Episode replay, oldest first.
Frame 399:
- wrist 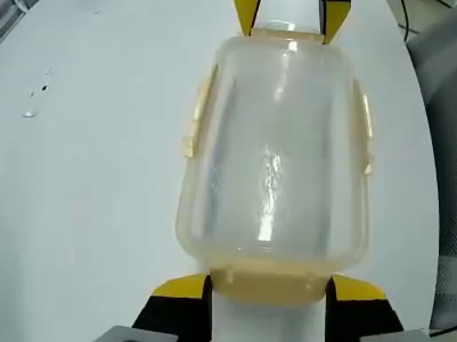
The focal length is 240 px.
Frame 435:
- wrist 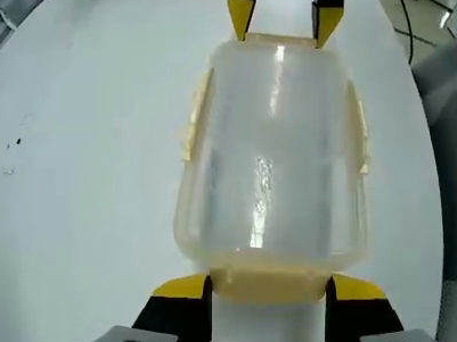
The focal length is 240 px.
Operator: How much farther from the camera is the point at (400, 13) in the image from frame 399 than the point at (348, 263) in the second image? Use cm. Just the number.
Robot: 138.1
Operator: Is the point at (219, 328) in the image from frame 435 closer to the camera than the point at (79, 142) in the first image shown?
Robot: Yes.
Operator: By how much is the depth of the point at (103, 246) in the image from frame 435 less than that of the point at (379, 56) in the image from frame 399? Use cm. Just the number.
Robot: 6.3
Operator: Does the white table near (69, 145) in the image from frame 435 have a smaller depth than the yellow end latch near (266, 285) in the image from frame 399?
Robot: No.
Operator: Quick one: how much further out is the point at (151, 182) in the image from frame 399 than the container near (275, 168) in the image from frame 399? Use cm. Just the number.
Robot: 5.0
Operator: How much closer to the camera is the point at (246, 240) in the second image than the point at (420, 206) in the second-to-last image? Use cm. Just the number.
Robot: 2.9
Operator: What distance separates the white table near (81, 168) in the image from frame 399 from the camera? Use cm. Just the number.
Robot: 24.8
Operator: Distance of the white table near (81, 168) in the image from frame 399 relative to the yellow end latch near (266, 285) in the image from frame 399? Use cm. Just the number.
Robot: 24.5
